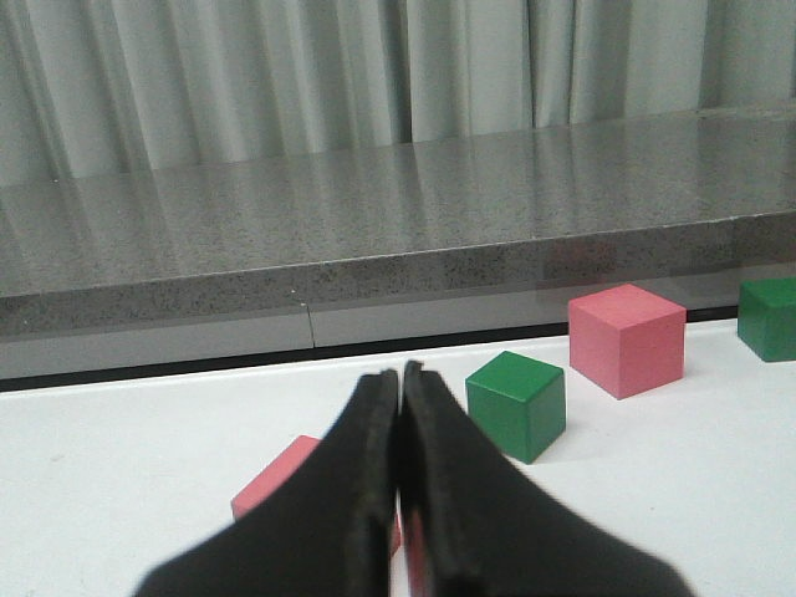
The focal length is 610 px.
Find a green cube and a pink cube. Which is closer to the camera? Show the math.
Green cube: pixel (515, 392), depth ≈ 39.7 cm
Pink cube: pixel (626, 330), depth ≈ 43.9 cm
Depths: 39.7 < 43.9
Answer: green cube
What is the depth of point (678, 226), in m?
0.52
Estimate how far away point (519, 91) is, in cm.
111.6
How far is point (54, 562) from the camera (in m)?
0.37
